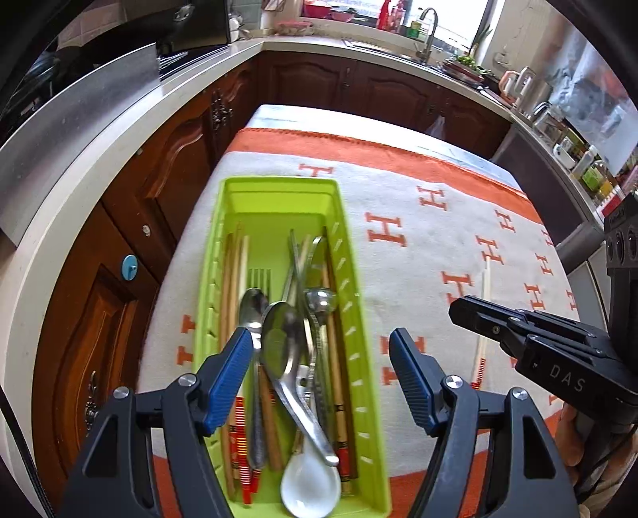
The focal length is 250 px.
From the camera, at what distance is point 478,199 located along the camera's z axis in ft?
1.16

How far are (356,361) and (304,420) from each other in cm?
5.7

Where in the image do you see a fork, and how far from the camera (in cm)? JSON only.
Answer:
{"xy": [258, 277], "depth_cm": 21.9}

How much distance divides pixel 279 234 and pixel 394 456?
0.777 feet

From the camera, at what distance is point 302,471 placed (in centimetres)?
13.2

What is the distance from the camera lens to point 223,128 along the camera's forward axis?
52.8 centimetres

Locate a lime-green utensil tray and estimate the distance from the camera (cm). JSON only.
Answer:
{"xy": [279, 191], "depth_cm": 24.0}

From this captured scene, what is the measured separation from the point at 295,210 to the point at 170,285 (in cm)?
15.3

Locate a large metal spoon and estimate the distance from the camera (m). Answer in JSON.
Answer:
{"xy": [281, 338], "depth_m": 0.176}

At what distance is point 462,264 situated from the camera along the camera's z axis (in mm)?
269

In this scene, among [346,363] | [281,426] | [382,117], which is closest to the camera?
[281,426]

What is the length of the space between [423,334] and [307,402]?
0.13m

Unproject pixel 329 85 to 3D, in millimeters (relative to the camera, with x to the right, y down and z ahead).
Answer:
(43, -695, 725)

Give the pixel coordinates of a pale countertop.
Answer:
(60,199)

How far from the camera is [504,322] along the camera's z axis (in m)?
0.11

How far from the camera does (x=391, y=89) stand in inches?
28.30

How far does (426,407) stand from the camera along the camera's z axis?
6.7 cm

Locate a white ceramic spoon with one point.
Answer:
[310,485]

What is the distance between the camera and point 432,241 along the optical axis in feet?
0.92

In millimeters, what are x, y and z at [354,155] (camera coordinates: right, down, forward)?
(57, -178, 346)

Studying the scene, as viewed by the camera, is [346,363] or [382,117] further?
[382,117]
